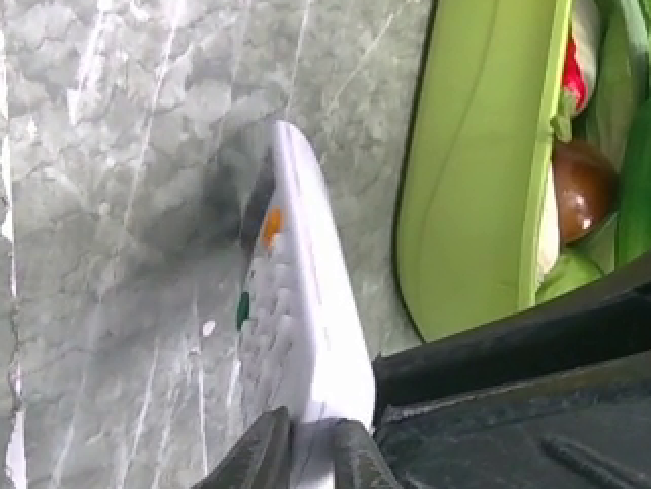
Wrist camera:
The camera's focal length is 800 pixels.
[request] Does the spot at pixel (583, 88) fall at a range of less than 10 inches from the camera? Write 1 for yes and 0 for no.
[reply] 0
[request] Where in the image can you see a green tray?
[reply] (481, 110)
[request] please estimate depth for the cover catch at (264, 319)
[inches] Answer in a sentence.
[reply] I'd need a view that shows the cover catch, and this one doesn't.
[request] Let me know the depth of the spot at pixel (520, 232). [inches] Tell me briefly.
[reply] Estimated at 14.8 inches.
